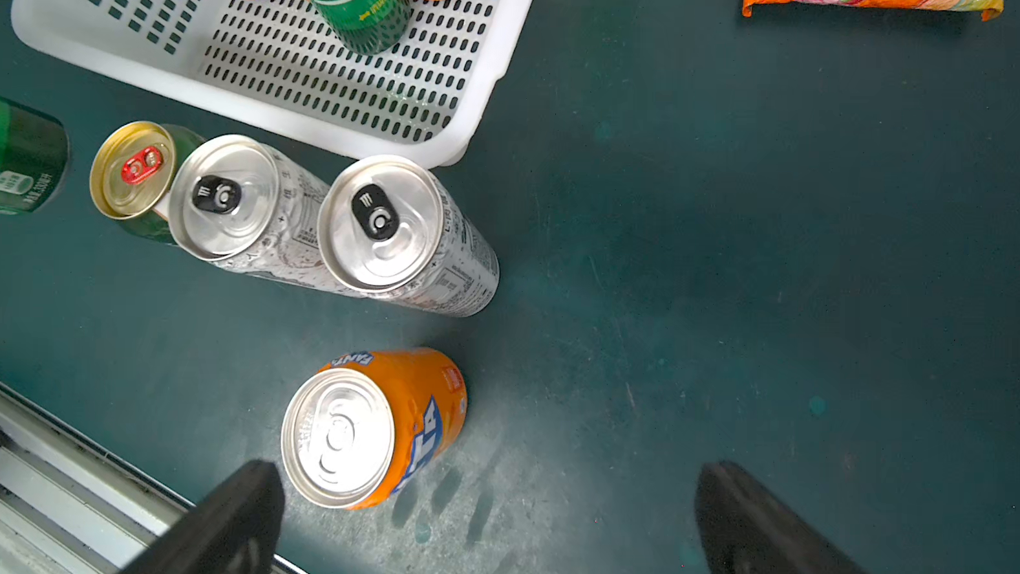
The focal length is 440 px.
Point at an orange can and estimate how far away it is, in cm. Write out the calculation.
Location: (374, 418)
Endpoints: (323, 368), (416, 472)
Size in pixels = sqrt((416 - 323)^2 + (472 - 368)^2) = 140 px
Physical size: about 6.2 cm
Distance = focal length * physical size / size in pixels = 440 * 6.2 / 140 = 19.5 cm
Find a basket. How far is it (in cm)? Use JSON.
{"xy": [120, 2], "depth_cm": 34.1}
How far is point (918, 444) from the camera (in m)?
0.25
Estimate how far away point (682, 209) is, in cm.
30.6
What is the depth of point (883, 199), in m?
0.29
